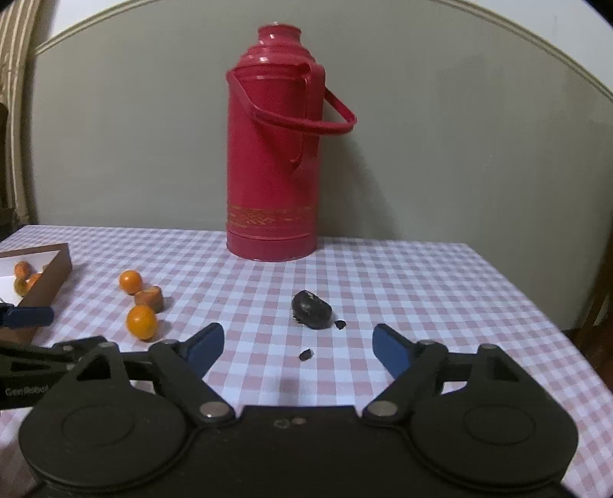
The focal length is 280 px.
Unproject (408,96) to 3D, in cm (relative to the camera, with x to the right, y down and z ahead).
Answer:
(20.7, -31.1, 45.3)

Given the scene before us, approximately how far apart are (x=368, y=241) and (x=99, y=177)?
632mm

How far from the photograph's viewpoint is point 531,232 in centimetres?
53.4

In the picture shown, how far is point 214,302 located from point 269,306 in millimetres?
64

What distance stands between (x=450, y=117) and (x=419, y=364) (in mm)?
560

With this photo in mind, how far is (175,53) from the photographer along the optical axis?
434 millimetres

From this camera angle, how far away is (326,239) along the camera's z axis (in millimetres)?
528

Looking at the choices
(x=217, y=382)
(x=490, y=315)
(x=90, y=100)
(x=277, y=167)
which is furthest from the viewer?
(x=90, y=100)

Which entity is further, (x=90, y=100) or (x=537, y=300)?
(x=537, y=300)

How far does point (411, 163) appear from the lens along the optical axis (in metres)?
0.504

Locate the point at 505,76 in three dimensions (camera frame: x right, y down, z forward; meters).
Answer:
(0.448, -0.399, 0.404)

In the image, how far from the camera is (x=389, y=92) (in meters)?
0.455

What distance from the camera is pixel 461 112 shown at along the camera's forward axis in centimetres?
45.3

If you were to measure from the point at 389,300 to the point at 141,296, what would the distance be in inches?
11.55

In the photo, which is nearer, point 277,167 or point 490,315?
point 490,315

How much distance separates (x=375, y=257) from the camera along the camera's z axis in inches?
18.16

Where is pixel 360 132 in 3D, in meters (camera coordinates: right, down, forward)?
(0.112, -0.236, 0.488)

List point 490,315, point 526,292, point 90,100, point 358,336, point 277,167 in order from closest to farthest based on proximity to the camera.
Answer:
point 358,336, point 490,315, point 277,167, point 90,100, point 526,292

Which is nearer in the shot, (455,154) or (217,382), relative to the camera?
(217,382)

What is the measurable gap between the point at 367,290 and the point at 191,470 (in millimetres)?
341

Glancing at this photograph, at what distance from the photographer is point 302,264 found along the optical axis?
1.404 feet

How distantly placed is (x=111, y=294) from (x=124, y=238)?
22.5cm

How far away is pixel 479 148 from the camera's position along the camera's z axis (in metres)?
0.477
